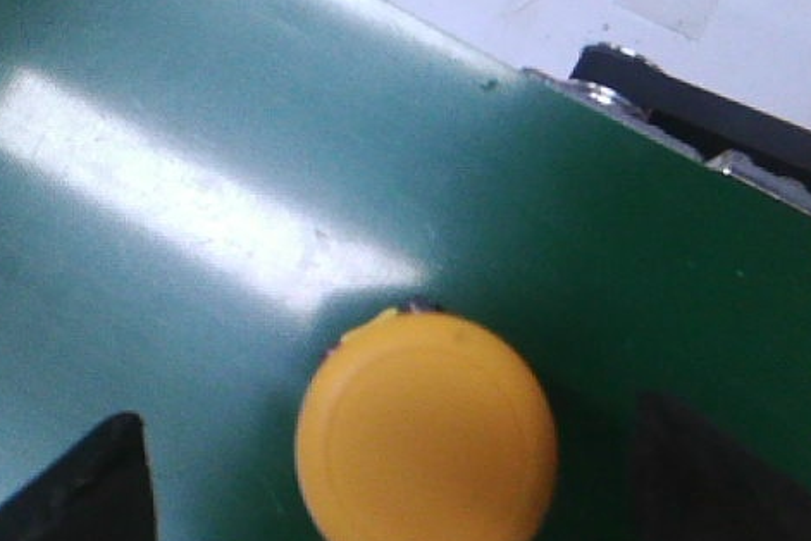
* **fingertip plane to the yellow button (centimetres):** 2.7
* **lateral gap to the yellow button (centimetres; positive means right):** 0.4
